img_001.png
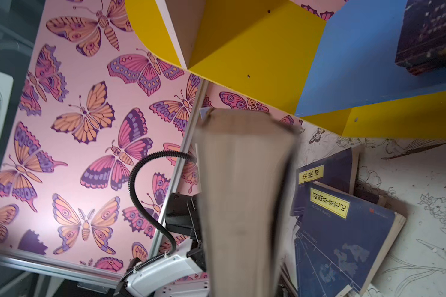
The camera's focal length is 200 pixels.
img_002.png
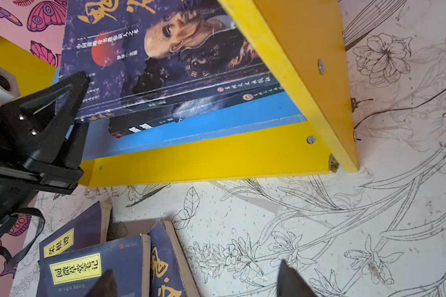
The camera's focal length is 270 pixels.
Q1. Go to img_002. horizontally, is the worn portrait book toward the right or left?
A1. left

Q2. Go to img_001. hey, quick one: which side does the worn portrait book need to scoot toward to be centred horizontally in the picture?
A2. left

